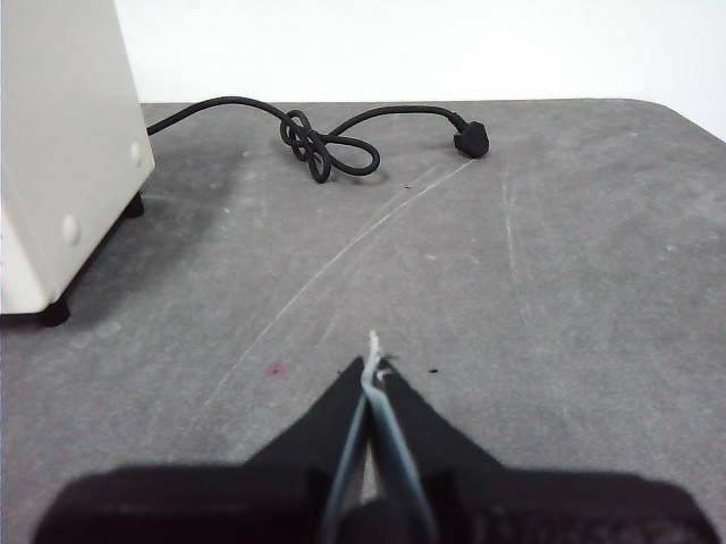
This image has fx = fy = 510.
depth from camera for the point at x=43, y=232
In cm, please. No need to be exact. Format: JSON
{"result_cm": 28}
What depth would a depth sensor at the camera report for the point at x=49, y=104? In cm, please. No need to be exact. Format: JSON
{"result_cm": 29}
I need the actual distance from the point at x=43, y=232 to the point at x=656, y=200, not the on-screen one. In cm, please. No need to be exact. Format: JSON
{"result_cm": 47}
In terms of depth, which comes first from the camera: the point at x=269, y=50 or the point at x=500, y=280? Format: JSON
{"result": "point at x=500, y=280"}
